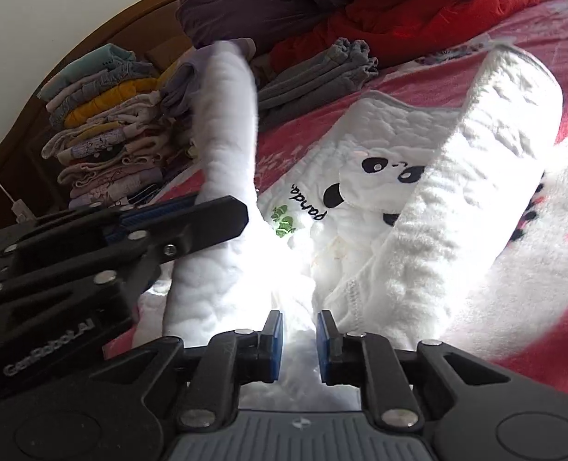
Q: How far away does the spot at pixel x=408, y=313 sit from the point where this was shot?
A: 5.6 in
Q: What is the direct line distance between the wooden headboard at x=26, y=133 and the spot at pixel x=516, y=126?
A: 56.1 in
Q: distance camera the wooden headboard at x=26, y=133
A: 39.1 in
